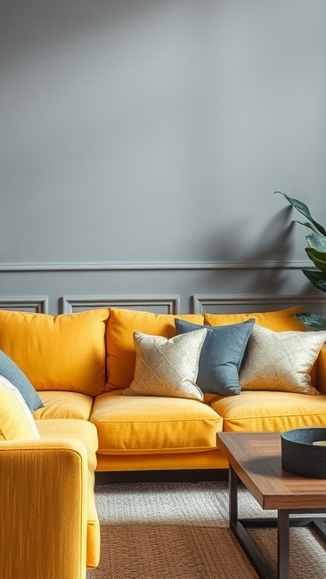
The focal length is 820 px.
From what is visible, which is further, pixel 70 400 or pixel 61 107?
pixel 61 107

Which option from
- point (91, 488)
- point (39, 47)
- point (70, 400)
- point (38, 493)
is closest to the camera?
point (38, 493)

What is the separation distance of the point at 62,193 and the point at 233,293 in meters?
1.12

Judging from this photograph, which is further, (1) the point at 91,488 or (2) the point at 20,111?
(2) the point at 20,111

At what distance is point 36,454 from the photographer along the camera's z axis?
2117mm

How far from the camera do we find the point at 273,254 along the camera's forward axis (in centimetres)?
467

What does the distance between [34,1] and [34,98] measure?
547 mm

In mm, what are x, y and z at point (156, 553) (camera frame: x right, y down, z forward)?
(-23, 925, 2910)

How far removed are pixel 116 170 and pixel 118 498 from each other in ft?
6.12

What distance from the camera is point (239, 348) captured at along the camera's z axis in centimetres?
393

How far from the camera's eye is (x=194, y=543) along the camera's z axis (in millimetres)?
3005

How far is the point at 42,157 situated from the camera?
454cm

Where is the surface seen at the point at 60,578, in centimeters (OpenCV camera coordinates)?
(-26, 74, 212)

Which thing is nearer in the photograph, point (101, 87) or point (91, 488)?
point (91, 488)

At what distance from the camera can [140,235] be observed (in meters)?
4.61

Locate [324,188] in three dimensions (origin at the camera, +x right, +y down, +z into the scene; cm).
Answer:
(94, -58, 471)

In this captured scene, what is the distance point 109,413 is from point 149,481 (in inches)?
19.5

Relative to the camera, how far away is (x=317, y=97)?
15.4 ft

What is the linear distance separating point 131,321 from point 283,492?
1867mm

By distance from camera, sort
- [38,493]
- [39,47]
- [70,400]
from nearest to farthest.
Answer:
1. [38,493]
2. [70,400]
3. [39,47]

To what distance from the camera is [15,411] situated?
7.64ft

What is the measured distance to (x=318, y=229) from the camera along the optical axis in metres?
4.41

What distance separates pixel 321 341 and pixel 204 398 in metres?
0.63
